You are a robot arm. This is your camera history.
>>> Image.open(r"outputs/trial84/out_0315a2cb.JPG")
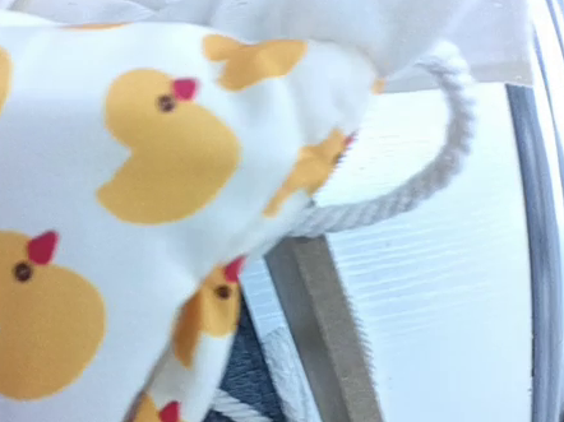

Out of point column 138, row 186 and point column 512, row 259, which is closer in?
Point column 138, row 186.
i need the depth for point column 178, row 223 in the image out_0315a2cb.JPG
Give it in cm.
6.4 cm.
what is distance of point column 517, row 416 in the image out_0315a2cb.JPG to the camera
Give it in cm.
24.4 cm.
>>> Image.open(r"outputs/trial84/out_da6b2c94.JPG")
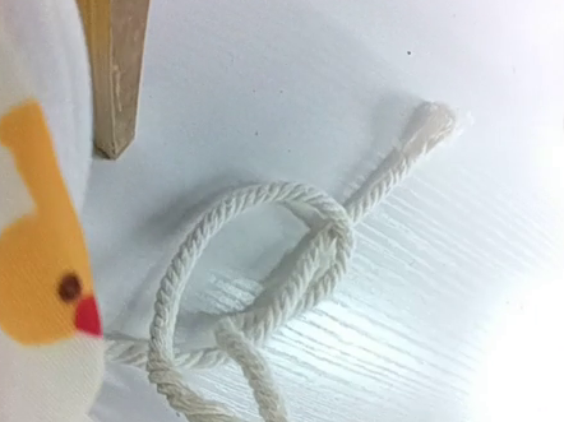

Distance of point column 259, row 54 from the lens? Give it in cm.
15.2 cm.
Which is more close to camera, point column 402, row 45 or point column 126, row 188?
Point column 126, row 188.
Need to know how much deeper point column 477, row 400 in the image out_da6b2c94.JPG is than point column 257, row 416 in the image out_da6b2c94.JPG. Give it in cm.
3.4 cm.
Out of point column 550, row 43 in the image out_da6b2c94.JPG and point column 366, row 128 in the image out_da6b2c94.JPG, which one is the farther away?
Point column 550, row 43 in the image out_da6b2c94.JPG.
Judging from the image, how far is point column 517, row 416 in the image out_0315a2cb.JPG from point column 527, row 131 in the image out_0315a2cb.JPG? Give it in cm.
19.1 cm.
